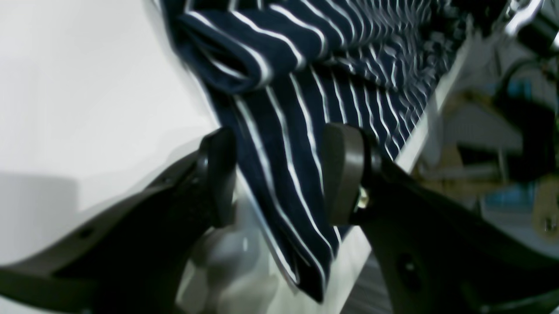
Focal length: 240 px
Would the cloth at (288, 183) be more than 6.9 centimetres from the camera in this shot? Format: JSON
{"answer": true}

distance from camera to the point at (122, 24)? Answer in cm. Format: JSON
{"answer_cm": 11.0}

camera to the point at (288, 257) distance pls
Answer in cm. Format: JSON
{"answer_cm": 16.2}

Which is at less depth: the point at (130, 16) or the point at (279, 128)? Format: JSON
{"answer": "point at (130, 16)"}

Determine the distance from the cloth at (288, 183) to the point at (280, 87). Answer in cm. Format: JSON
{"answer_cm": 6.5}

